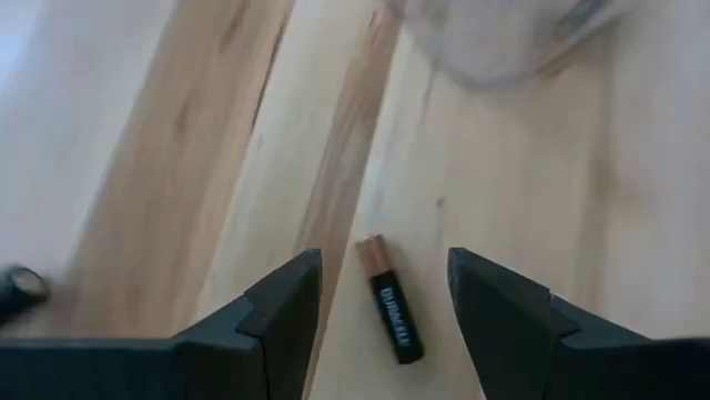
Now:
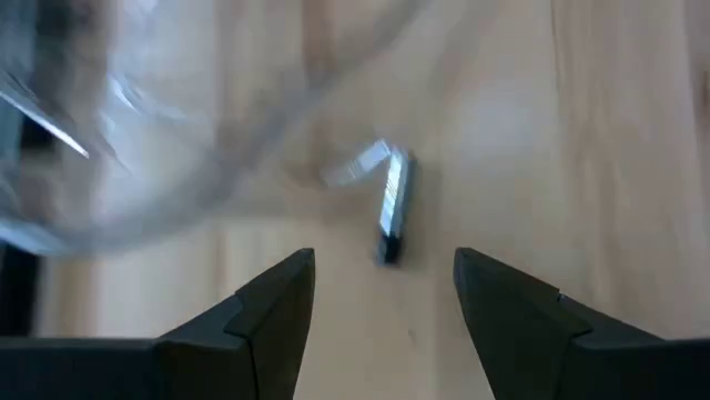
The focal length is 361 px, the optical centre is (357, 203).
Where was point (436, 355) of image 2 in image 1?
out of view
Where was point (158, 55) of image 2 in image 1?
out of view
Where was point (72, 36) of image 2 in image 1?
out of view
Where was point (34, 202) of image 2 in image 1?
out of view
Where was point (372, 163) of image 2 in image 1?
out of view
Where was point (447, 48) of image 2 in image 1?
out of view
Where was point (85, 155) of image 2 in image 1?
out of view
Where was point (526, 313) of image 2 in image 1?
on the gripper
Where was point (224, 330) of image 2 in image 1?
on the gripper
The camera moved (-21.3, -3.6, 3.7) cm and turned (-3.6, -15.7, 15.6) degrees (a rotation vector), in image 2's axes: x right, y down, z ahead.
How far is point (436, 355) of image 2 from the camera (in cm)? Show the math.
Same point in image 1: out of view, so can't triangulate
Depth by eye: about 13.5 cm
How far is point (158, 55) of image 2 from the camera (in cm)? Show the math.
Same point in image 1: out of view, so can't triangulate
Depth by eye: about 17.3 cm
